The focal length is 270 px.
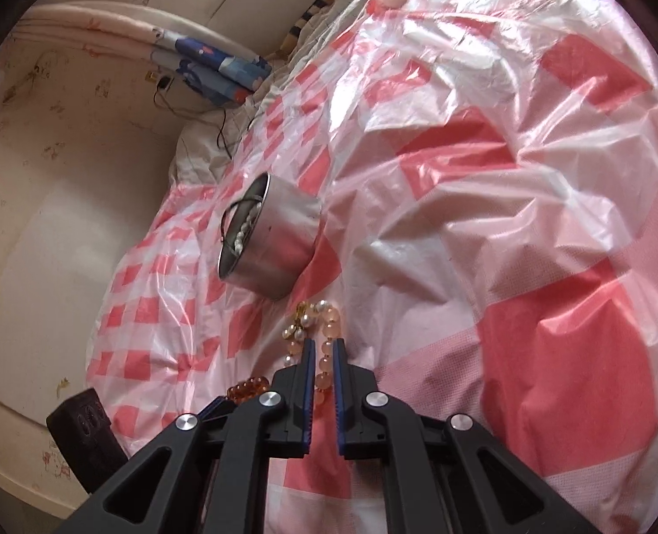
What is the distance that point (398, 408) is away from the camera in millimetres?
72

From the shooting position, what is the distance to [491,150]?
10.1 centimetres

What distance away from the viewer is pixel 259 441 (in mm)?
59

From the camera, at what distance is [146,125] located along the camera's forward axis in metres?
0.973

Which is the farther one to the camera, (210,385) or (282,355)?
(210,385)

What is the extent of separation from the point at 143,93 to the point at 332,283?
138.8 centimetres

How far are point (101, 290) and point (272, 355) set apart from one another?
832 millimetres

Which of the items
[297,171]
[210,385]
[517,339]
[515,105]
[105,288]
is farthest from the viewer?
[105,288]

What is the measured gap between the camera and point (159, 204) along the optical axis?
913 mm

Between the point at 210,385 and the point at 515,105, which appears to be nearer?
the point at 515,105

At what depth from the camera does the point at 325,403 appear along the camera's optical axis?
114mm

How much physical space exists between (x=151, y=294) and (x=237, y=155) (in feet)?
1.430

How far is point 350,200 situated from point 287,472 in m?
0.150

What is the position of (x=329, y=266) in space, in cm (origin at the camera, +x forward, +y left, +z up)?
(14.8, 0.0, 0.0)

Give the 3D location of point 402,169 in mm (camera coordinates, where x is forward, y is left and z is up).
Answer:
(120, -35, 47)

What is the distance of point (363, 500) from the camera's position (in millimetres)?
68

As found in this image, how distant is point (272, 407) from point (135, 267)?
61.9 centimetres

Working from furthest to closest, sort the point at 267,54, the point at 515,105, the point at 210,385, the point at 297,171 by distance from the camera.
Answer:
the point at 267,54
the point at 297,171
the point at 210,385
the point at 515,105

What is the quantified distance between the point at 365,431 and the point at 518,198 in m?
0.092

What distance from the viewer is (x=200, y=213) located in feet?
2.171

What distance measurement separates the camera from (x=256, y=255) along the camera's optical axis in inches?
7.04

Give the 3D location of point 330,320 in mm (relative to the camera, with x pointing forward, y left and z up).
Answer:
(135, -1, -27)
